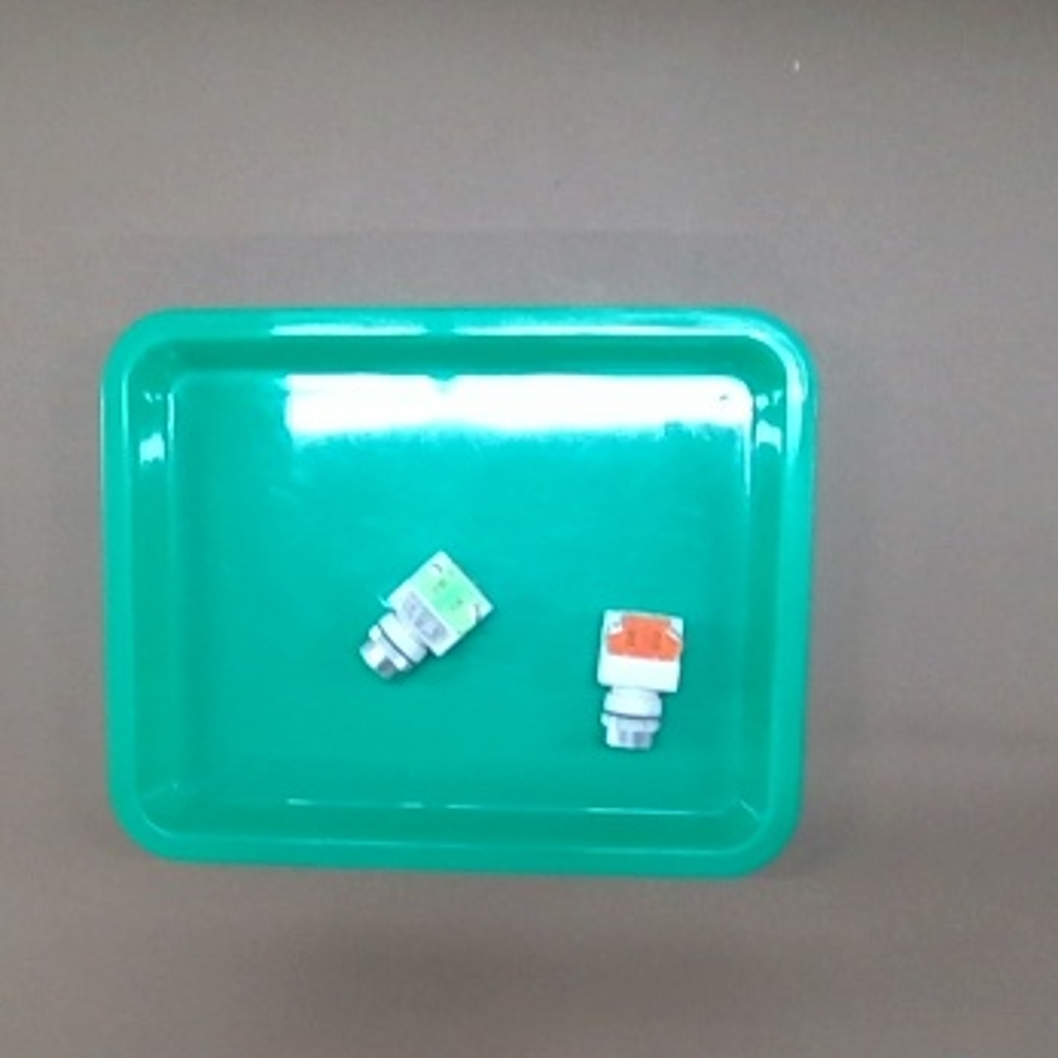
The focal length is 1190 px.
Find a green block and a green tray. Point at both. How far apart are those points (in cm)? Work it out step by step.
Green block: pixel (437, 611), depth ≈ 55.6 cm
Green tray: pixel (452, 327), depth ≈ 54.3 cm
Gap in the image plane ≈ 13.0 cm
Depth gap = 55.6 - 54.3 = 1.3 cm
Total distance = √(gap in the image plane² + depth gap²) = √(13.0² + 1.3²) = 13.1 cm
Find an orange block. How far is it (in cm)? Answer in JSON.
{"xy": [632, 669], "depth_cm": 55.1}
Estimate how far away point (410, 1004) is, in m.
0.608
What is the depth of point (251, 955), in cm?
61.2
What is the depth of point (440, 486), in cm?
57.8
